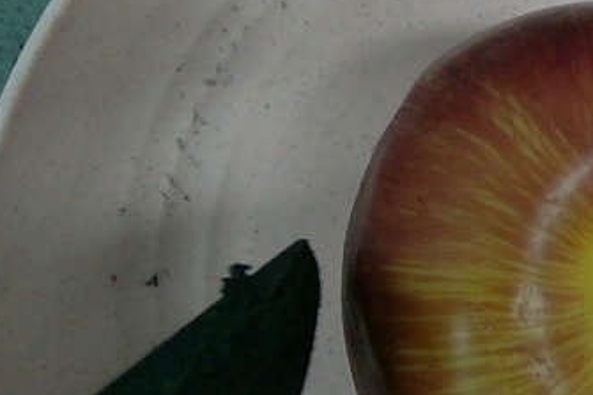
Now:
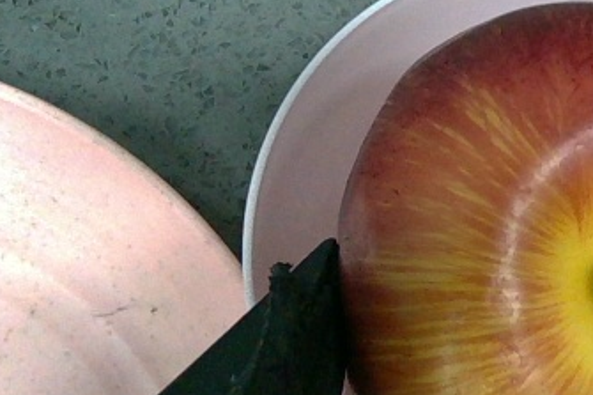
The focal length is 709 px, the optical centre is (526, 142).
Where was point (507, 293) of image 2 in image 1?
moved
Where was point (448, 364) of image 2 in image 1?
moved
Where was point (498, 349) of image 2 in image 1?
moved
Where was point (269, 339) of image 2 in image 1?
on the gripper
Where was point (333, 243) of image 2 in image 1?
on the gripper
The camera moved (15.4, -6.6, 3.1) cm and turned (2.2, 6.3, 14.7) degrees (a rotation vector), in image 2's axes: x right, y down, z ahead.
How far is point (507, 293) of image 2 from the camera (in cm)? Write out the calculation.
In image 1: it moved, so can't triangulate
Estimated depth: about 7.8 cm
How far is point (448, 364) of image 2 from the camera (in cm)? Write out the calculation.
In image 1: it moved, so can't triangulate
Estimated depth: about 7.8 cm
